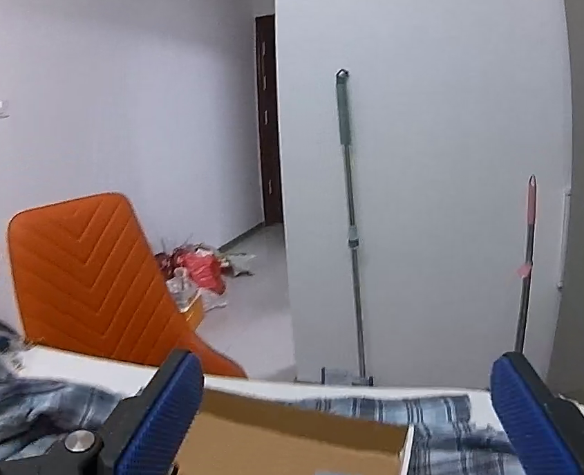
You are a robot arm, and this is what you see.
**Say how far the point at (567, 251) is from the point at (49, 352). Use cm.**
approx. 137.1 centimetres

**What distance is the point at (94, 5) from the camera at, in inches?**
approx. 78.4 inches

